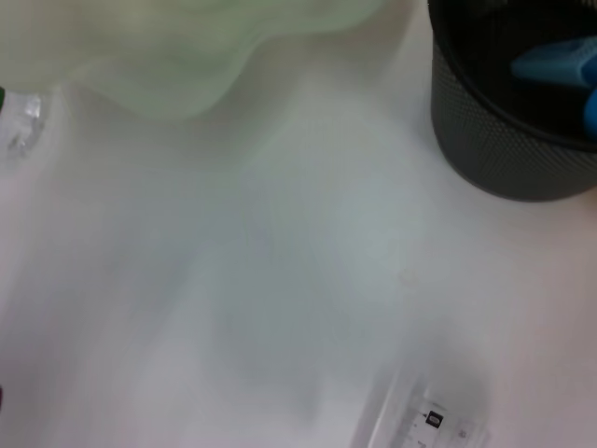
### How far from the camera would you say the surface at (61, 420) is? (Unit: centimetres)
25.6 centimeters or so.

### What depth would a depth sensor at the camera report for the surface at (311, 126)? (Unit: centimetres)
Around 24.2 centimeters.

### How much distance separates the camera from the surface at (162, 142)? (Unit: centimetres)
I'd say 25.7 centimeters.

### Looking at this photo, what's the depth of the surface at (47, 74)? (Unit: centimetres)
The surface at (47, 74) sits about 21.6 centimeters away.

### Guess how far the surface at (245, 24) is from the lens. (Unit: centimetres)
Somewhere near 25.0 centimeters.

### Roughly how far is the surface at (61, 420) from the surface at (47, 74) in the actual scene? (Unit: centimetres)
~15.1 centimeters

